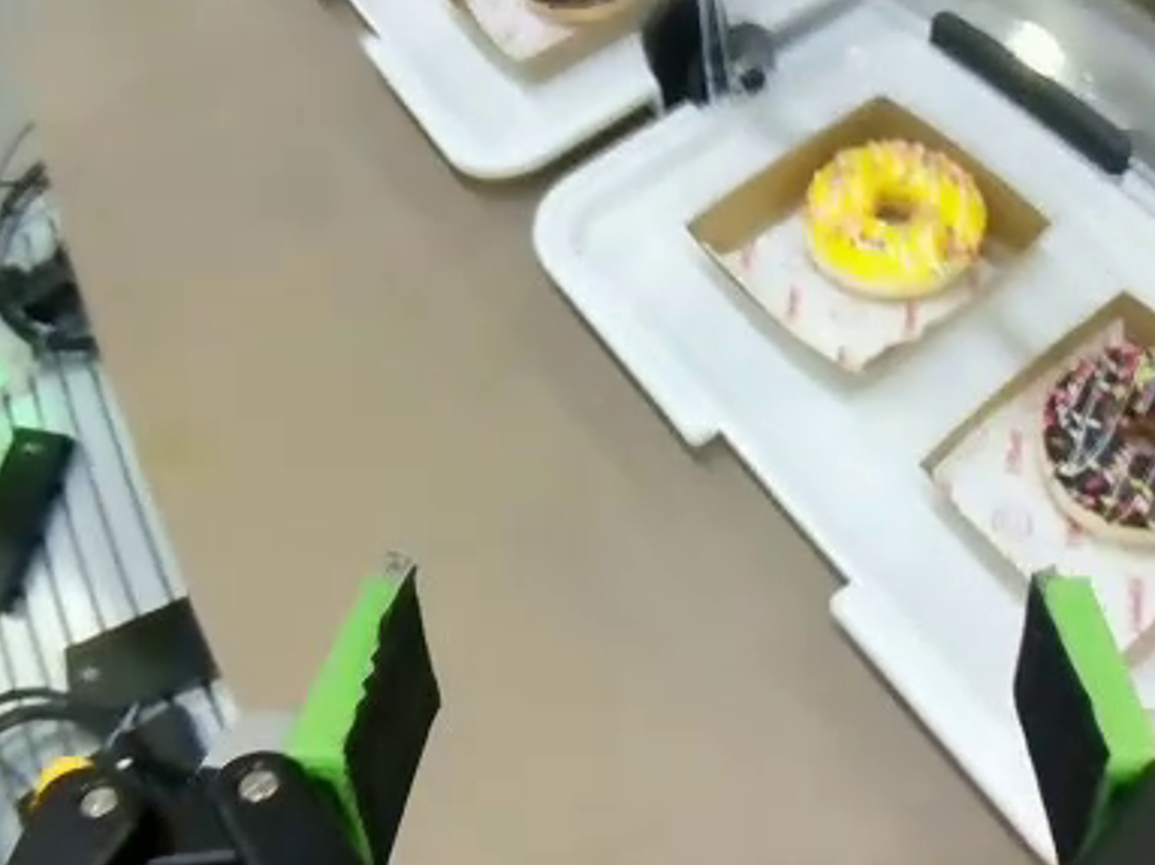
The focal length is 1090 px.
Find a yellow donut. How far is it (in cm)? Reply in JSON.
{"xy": [894, 215], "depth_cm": 56.1}
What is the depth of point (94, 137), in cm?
74.4
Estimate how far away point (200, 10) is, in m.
0.812
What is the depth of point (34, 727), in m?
0.618
